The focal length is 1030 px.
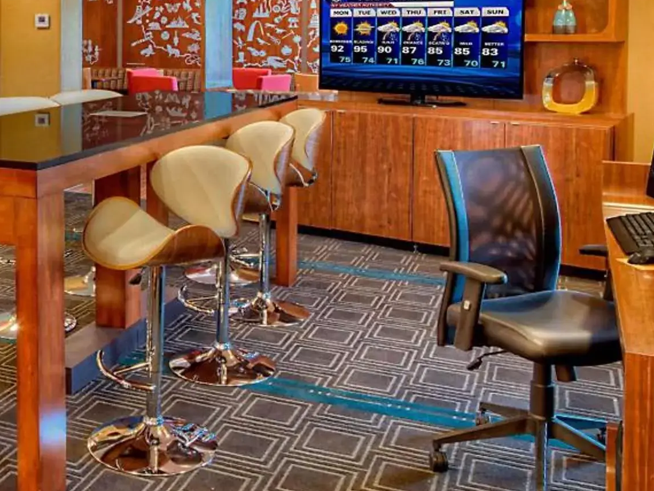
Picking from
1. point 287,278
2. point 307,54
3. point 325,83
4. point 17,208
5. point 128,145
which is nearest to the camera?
point 17,208

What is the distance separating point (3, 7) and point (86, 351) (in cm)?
536

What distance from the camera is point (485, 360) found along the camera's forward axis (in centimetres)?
482

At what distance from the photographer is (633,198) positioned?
4.13 metres

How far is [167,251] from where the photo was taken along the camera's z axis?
344 centimetres

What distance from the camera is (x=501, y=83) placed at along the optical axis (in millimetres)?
7174

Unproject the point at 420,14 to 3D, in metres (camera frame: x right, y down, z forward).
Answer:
(0.61, -1.59, 7.34)

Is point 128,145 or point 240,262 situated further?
point 240,262

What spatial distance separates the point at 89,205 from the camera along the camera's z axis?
8.26 metres

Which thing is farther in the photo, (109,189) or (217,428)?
(109,189)

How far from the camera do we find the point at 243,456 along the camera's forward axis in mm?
3644

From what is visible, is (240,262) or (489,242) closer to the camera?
(489,242)

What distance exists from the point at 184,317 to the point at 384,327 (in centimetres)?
102

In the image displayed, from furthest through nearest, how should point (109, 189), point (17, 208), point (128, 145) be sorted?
point (109, 189), point (128, 145), point (17, 208)

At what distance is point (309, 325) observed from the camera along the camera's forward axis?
17.4ft

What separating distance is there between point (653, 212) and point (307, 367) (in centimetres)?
168

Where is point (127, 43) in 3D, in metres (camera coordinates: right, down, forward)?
(-2.95, -2.98, 14.98)

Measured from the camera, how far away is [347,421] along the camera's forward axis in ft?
13.2

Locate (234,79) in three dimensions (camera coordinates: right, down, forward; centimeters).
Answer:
(-126, -223, 1388)

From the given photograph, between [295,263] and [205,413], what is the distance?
2373 mm

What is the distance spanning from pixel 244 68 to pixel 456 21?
24.8 feet

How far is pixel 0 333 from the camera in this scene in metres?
4.81

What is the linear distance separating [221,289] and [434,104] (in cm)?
341
